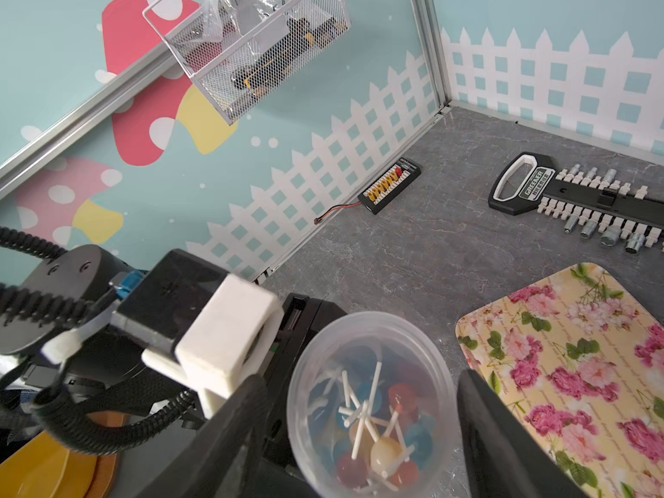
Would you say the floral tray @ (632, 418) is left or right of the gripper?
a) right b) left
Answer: a
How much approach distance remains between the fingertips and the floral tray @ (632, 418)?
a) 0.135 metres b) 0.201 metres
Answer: a
